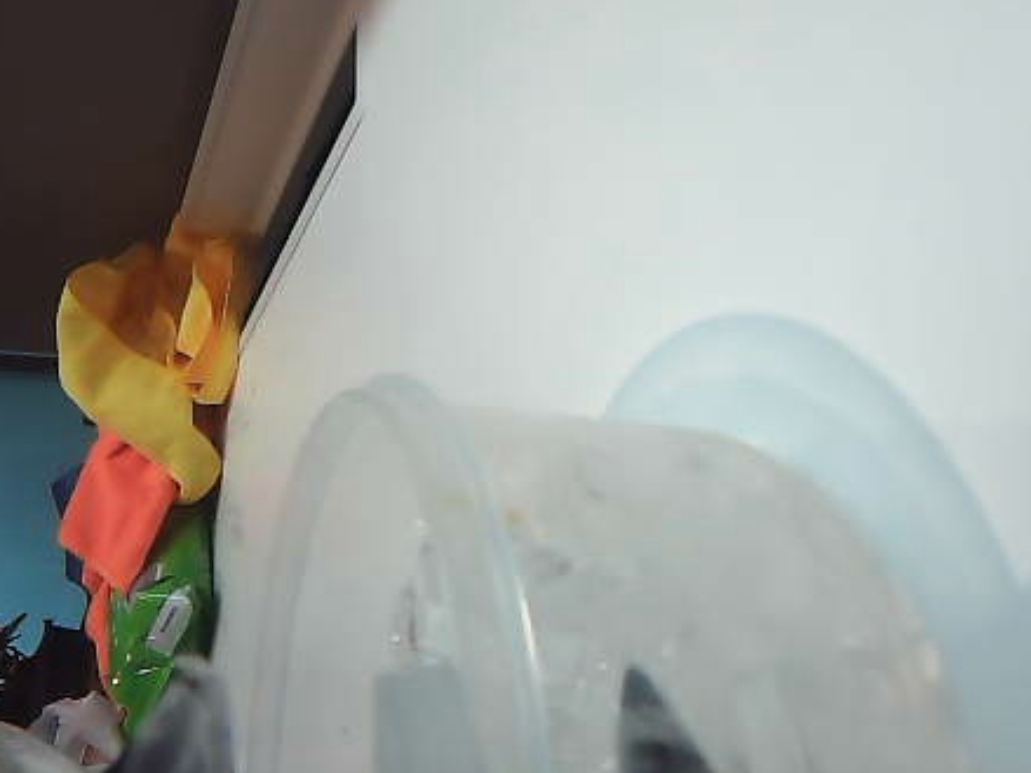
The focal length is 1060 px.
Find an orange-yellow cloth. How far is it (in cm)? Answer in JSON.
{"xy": [149, 320], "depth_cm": 88.5}
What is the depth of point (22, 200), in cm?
86.4
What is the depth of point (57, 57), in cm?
70.0
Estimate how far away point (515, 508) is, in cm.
15.5
